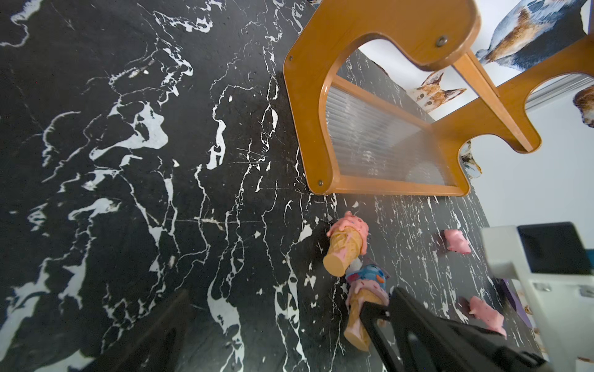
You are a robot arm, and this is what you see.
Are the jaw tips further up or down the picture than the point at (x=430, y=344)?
up
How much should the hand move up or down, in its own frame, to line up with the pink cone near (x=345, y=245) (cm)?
down by 5.0 centimetres
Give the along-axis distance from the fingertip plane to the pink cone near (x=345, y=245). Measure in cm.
roughly 8.7 centimetres
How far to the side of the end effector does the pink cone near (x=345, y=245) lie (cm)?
right by 5.2 centimetres
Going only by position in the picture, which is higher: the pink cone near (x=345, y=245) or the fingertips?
the pink cone near (x=345, y=245)
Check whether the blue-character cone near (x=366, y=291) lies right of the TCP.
yes
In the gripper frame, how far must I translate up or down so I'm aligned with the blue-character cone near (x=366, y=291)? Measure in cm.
down by 8.6 centimetres
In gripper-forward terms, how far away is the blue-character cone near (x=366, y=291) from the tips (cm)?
roughly 6.8 centimetres
